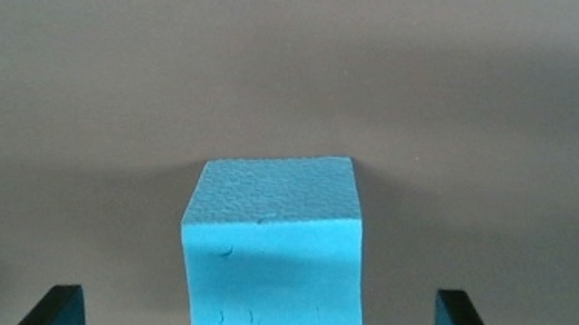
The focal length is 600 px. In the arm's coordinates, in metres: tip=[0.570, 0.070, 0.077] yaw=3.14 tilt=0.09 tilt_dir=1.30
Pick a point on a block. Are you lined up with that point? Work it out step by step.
Block: pixel (271, 228)
Going straight down, the gripper lands at: (271, 257)
Error right in the picture ≈ 0.001 m
Error up in the picture ≈ 0.010 m
Picture right, in the arm's axes = (cos(yaw), sin(yaw)) = (cos(3.14), sin(3.14)) = (-1.000, 0.002)
Picture up, in the arm's axes = (-sin(yaw), cos(yaw)) = (-0.002, -1.000)
Move = error right × picture right + error up × picture up = 0.001 × (-1.000, 0.002) + 0.010 × (-0.002, -1.000) = (-0.001, -0.010) m
Target = tip + move = (0.570, 0.070) + (-0.001, -0.010) = (0.569, 0.060) m
Distance to move = √((-0.001)² + (-0.010)²) = 0.010 m
Lined up (within 0.02 m)? 0.010 < 0.02, so yes
